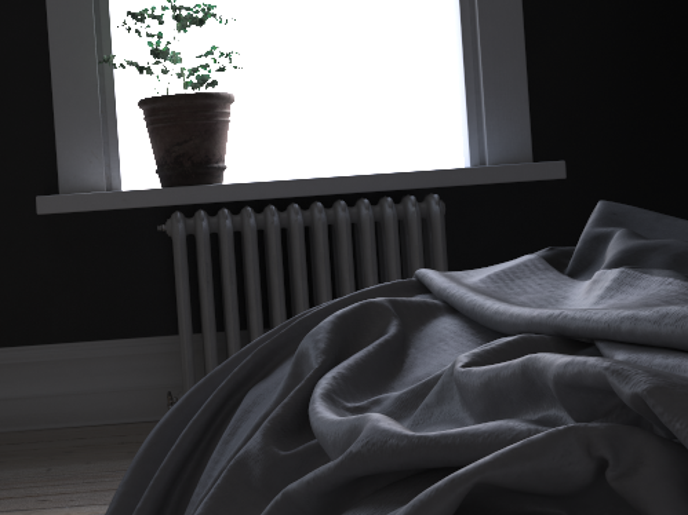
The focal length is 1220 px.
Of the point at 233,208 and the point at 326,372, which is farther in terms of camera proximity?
the point at 233,208

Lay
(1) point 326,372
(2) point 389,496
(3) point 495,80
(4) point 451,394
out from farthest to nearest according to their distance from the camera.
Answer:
(3) point 495,80 → (1) point 326,372 → (4) point 451,394 → (2) point 389,496

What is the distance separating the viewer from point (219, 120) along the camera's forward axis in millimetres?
4526

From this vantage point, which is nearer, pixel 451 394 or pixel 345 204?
pixel 451 394

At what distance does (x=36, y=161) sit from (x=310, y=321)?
9.28 feet

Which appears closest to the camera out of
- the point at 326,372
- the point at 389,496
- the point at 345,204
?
the point at 389,496

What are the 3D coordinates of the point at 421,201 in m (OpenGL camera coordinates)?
(0.30, 0.22, -4.94)

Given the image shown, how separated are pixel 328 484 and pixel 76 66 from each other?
366 cm

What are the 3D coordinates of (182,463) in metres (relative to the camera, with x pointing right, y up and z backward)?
(-0.28, -0.35, -2.09)

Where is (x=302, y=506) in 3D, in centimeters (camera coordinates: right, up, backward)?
(-4, -24, -122)

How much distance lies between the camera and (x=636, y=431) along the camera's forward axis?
913mm

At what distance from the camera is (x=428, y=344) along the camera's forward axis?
70.9 inches

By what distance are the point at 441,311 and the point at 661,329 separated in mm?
726

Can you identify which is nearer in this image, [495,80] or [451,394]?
[451,394]

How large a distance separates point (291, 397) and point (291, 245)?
3.02 meters

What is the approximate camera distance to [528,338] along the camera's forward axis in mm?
1407

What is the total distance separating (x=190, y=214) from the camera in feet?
15.8

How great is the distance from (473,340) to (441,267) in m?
2.82

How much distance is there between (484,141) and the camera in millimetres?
4846

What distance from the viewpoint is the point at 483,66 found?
4.81 meters

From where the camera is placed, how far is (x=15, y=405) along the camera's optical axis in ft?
15.4

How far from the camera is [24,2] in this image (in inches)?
184

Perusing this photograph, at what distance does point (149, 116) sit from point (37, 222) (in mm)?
649
